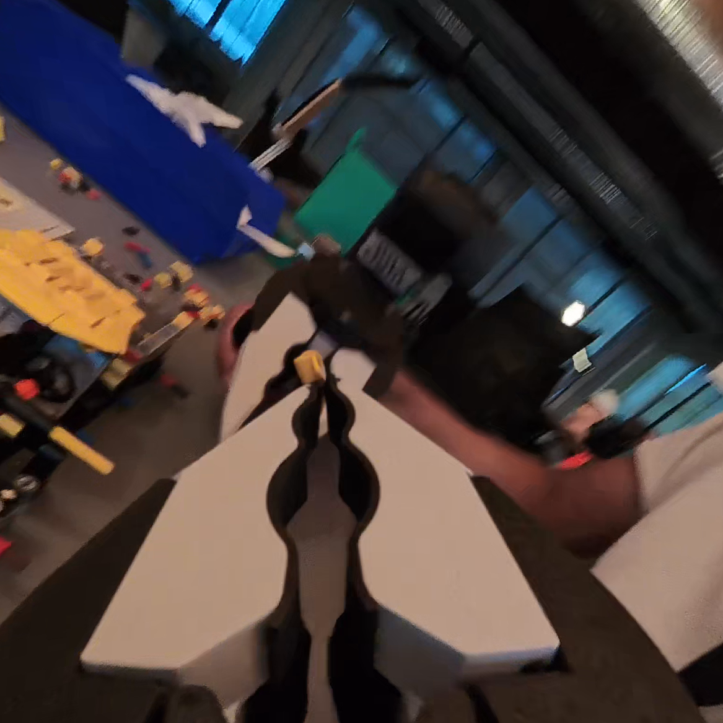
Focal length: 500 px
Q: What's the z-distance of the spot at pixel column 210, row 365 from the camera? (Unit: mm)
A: It's roughly 385 mm from the lens.
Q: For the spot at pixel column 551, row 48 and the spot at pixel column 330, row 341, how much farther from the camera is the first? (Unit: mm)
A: Estimated 4918 mm.
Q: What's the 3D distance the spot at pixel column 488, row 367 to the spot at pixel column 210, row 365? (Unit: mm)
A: About 1102 mm.
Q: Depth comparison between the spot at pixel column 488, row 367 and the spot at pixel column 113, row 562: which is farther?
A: The spot at pixel column 488, row 367 is further.
